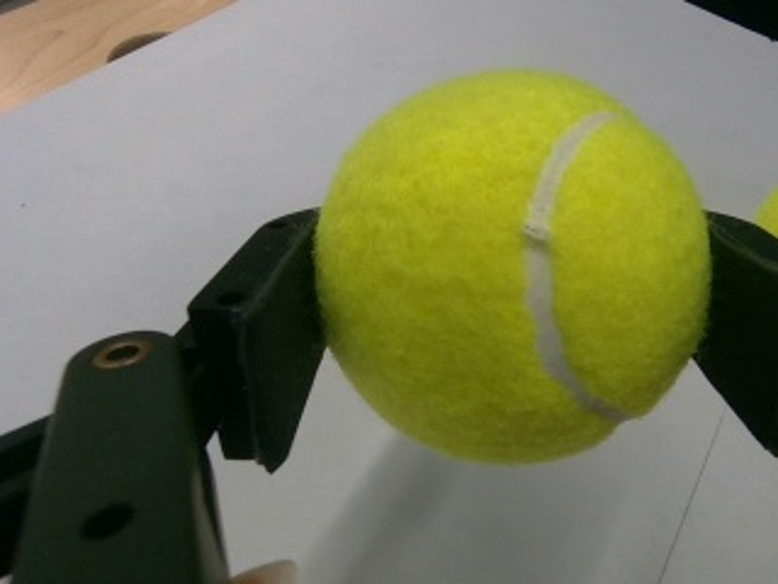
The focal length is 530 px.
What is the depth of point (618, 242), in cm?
7.5
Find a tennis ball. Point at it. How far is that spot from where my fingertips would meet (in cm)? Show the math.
Where the fingertips would meet: at (492, 269), depth ≈ 10.8 cm
Tennis ball: at (514, 237), depth ≈ 7.4 cm
Forward = object depth - fingertip depth = 7.4 - 10.8 = -3.4 cm
Right of the fingertips ≈ 0.2 cm
Down from the fingertips ≈ -0.3 cm
Total distance = √(forward² + right² + down²) = √((-3.4)² + 0.2² + (-0.3)²) = 3.4 cm
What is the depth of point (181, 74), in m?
0.245
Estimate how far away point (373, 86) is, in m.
0.257
